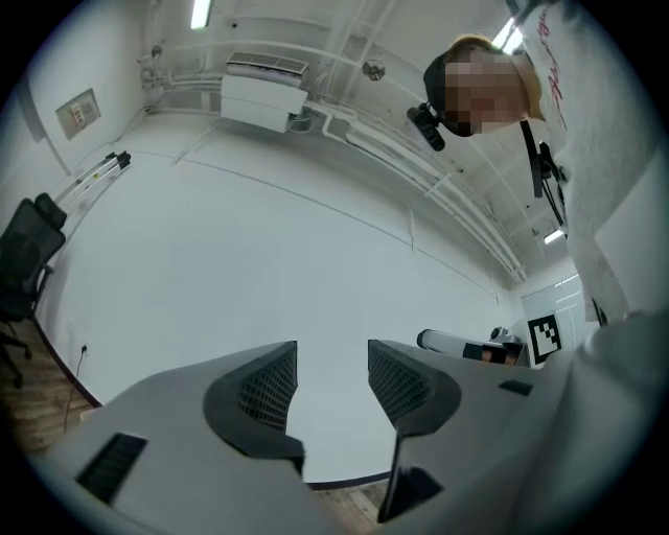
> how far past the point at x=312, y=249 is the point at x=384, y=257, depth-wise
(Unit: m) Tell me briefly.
Roughly 0.26 meters.
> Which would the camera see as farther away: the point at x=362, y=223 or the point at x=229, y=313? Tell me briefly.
It would be the point at x=362, y=223.
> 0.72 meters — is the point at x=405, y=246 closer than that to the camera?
no
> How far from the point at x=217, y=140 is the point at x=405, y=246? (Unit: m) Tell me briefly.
They're about 2.45 meters apart.
